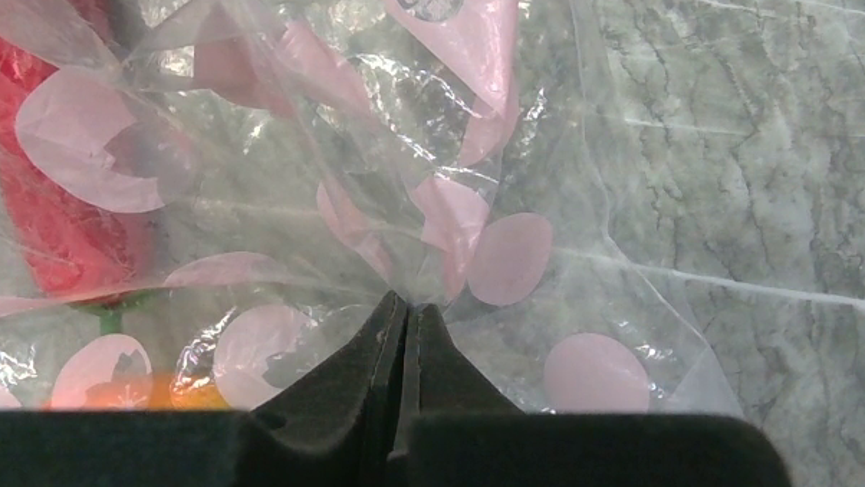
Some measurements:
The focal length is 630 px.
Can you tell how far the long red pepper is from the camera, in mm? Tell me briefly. It's roughly 163mm from the lens.
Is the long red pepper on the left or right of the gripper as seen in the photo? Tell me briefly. Left!
